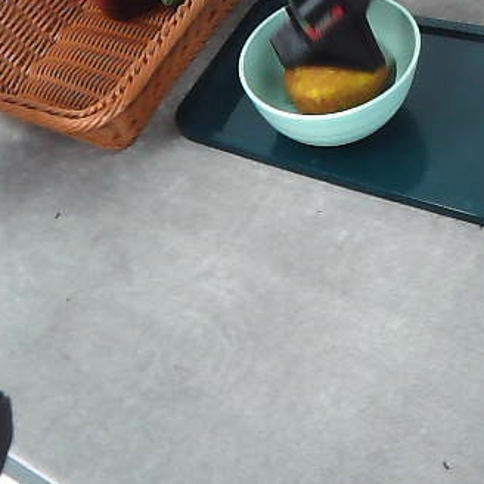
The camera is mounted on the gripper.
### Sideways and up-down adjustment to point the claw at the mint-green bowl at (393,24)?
Move 3.6 inches right and 2.1 inches up.

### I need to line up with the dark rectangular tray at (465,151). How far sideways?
Looks like 5.4 inches right.

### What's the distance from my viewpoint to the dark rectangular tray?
About 17.3 inches.

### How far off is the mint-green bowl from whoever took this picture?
Maybe 17.6 inches.

